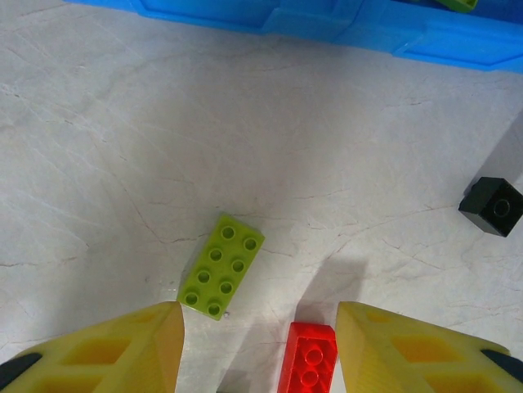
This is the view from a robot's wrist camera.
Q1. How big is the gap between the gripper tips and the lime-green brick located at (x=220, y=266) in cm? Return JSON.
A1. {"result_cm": 11.5}

